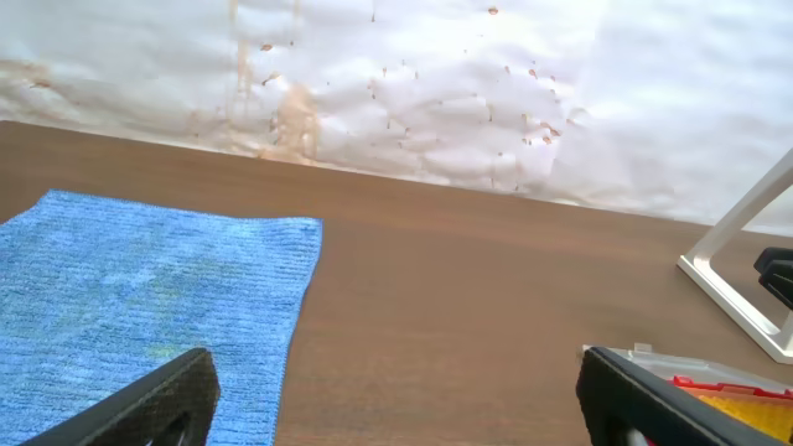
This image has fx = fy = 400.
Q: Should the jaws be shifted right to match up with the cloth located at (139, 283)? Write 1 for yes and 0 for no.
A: 0
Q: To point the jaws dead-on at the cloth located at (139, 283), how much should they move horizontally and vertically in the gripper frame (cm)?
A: left by 22.6, then down by 12.4
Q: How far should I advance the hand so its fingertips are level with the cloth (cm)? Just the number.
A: 19.9
